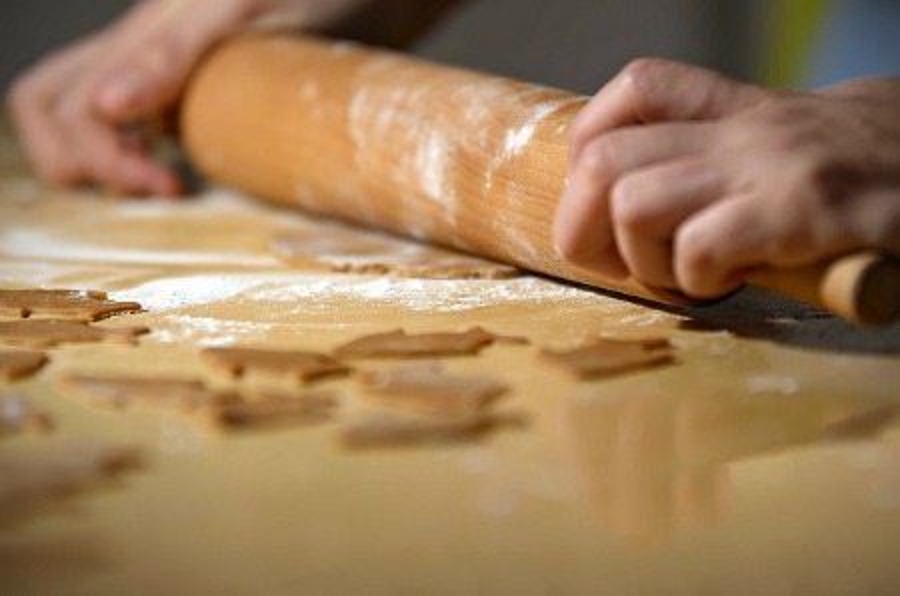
sensor-to-gingerbread dough at <381, 255> distance (centimeters): 84.1
the surface at <899, 447> camera depth (centimeters): 57.3
further back: the surface at <437, 399> or the surface at <439, 219>: surface at <439, 219>
the surface at <535, 245> distance from viewpoint (centimeters): 74.6
range the surface at <437, 399> to the gingerbread dough at <381, 255> (centimeters): 24.8
